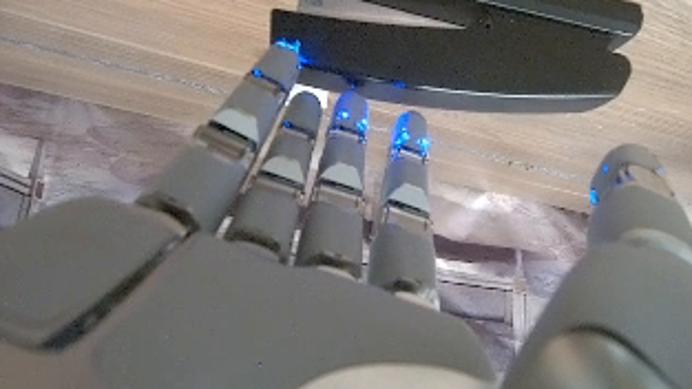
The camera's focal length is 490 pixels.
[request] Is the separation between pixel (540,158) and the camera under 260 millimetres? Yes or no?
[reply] No
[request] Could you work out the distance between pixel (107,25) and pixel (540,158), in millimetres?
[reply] 414 millimetres
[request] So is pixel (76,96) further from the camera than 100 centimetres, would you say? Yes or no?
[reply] No
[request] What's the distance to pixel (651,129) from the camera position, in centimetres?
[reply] 34.3 centimetres
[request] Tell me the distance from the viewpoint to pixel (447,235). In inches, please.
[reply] 32.5 inches
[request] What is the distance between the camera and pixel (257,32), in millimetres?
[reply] 302 millimetres
